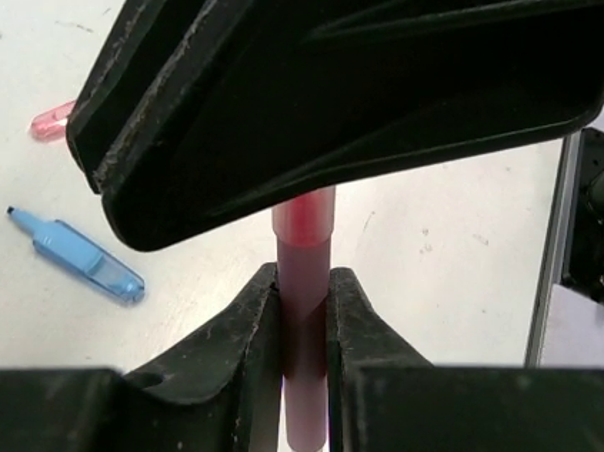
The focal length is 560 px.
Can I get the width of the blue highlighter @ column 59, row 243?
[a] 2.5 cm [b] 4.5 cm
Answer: a
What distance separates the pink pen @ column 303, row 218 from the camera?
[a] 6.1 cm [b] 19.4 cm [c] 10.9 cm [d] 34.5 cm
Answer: c
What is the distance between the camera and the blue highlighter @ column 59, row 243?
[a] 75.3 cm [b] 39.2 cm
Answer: b
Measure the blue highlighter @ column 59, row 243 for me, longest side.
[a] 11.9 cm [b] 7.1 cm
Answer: a
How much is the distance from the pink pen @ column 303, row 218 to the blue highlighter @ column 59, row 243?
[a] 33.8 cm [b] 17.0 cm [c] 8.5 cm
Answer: a
